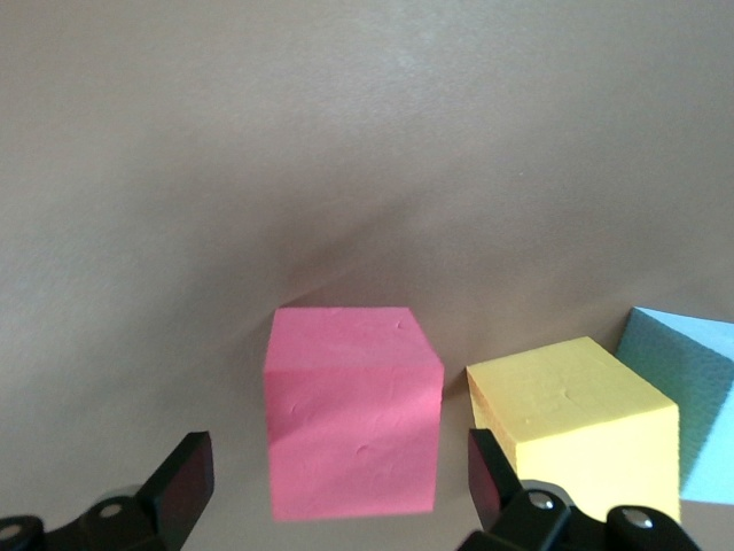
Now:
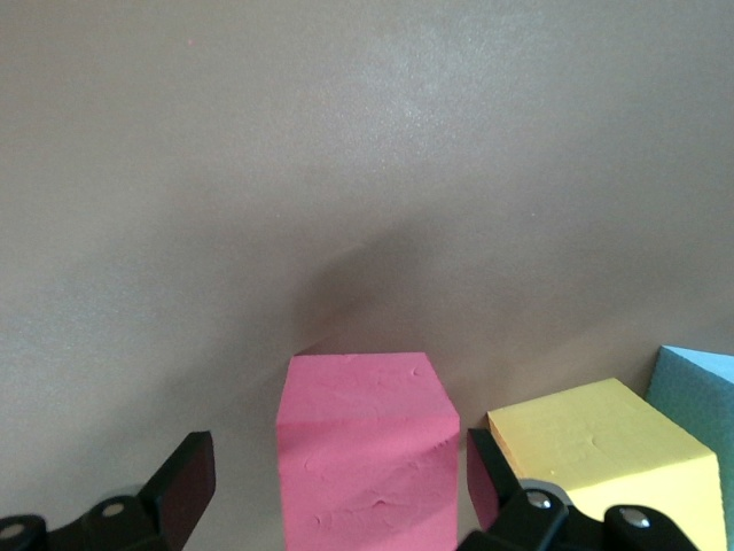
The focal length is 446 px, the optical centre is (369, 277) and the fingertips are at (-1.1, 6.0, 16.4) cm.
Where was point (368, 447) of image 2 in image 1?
[354, 394]
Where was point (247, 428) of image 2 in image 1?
[231, 378]
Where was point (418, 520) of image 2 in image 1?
[399, 464]
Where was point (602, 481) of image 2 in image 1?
[573, 429]
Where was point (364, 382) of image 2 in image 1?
[350, 334]
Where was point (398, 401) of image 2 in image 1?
[384, 352]
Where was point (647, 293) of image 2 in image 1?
[624, 255]
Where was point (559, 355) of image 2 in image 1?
[537, 313]
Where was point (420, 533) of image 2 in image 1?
[402, 475]
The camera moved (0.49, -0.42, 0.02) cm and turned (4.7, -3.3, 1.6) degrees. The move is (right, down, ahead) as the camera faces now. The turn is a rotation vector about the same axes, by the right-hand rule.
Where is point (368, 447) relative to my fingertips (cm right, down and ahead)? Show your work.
Same point in image 1: (354, 394)
Lens distortion: small
Without the rotation = (354, 394) rotated by (-4.7, 3.3, -1.6) degrees = (384, 434)
Parallax in x = 384 - 368 = 16 px
Pixels from centre = 384 - 369 = 15 px
Depth = (focal length * move right - pixels from centre * move ahead) / parallax = (446 * 0.49 - 15 * 0.02) / 16 = (218.54 - 0.3) / 16 = 218.24 / 16 = 13.6 cm
Right of the camera = (x - centre x) * depth / focal length = (368 - 369) * 13.6 / 446 = 0.0 cm
Down from the camera = (y - centre y) * depth / focal length = (447 - 277) * 13.6 / 446 = 5.2 cm
From the fingertips = (right, down, depth) - fingertips = (0.0, 5.2, 13.6) - (-1.1, 6.0, 16.4) = (1.1, -0.8, -2.8) cm
Between the fingers? maybe
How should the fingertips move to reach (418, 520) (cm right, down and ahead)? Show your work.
Same point in image 1: (399, 464)
Lens distortion: small
Without the rotation = (399, 464) rotated by (-4.7, 3.3, -1.6) degrees = (433, 509)
Parallax in x = 433 - 418 = 15 px
Pixels from centre = 433 - 369 = 64 px
Depth = (focal length * move right - pixels from centre * move ahead) / parallax = (446 * 0.49 - 64 * 0.02) / 15 = (218.54 - 1.28) / 15 = 217.26 / 15 = 14.5 cm
Right of the camera = (x - centre x) * depth / focal length = (418 - 369) * 14.5 / 446 = 1.6 cm
Down from the camera = (y - centre y) * depth / focal length = (520 - 277) * 14.5 / 446 = 7.9 cm
From the fingertips = (right, down, depth) - fingertips = (1.6, 7.9, 14.5) - (-1.1, 6.0, 16.4) = (2.7, 1.9, -1.9) cm
Between the fingers? no
